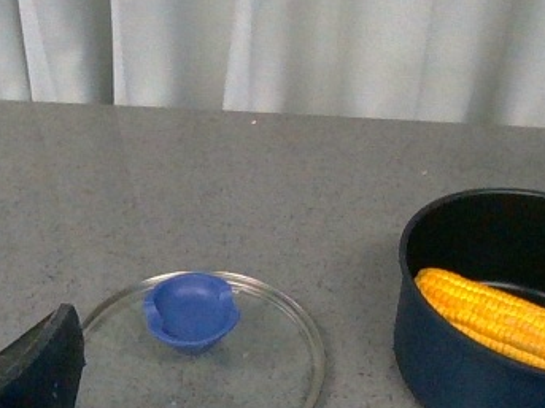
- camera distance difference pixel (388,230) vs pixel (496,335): 0.170 m.
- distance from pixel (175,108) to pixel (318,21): 0.195 m.
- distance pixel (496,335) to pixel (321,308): 0.129 m.
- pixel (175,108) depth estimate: 0.750 m.
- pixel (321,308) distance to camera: 0.456 m.
